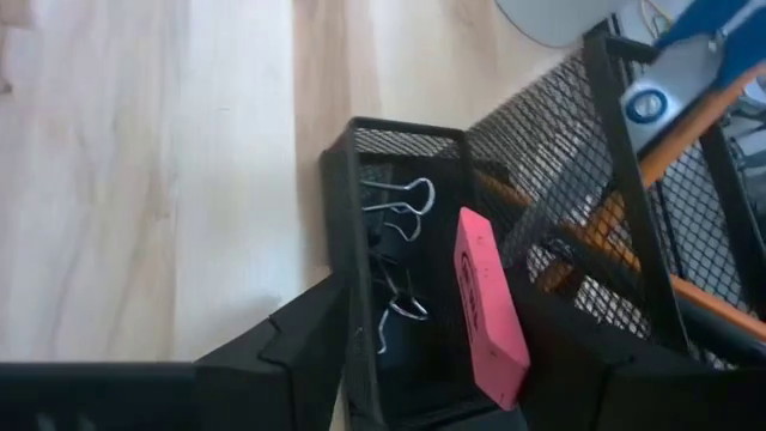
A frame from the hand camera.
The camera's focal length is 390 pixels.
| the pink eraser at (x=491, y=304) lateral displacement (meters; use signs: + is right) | 0.013 |
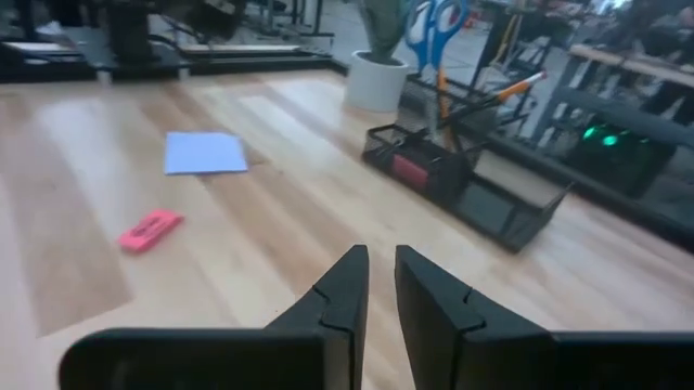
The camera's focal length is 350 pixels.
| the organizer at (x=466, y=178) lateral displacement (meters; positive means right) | 0.130 |
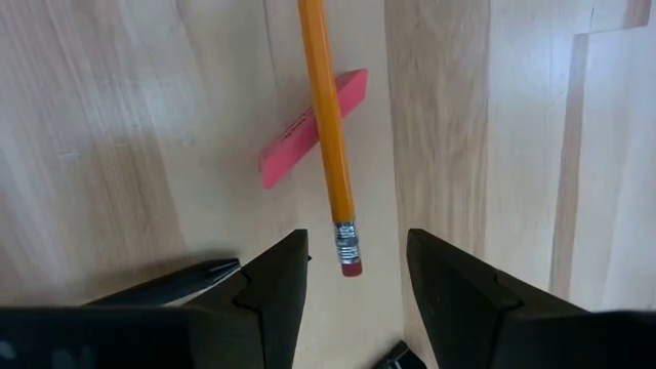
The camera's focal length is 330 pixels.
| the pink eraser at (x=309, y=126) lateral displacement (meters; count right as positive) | -0.017 |
